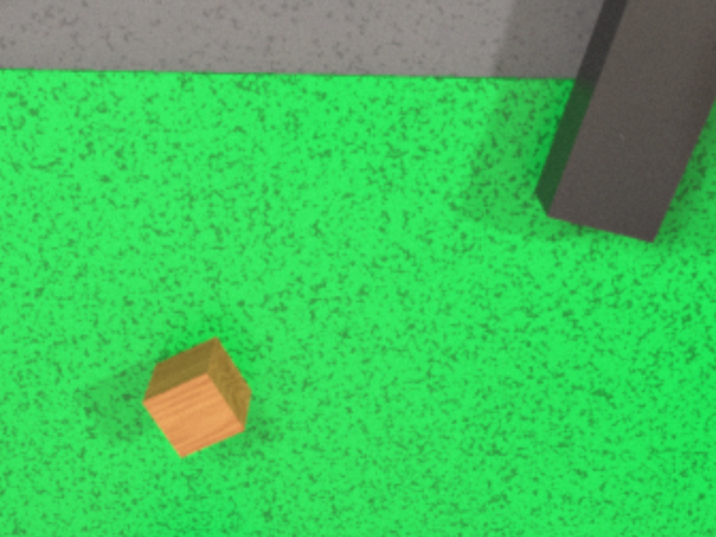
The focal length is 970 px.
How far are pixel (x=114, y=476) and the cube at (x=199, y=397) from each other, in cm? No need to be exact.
6 centimeters
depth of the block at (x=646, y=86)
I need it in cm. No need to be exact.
24 centimeters
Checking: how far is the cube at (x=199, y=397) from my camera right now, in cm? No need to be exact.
27 centimeters
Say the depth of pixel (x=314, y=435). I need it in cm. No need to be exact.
31 centimeters
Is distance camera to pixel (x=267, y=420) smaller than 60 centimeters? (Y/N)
Y
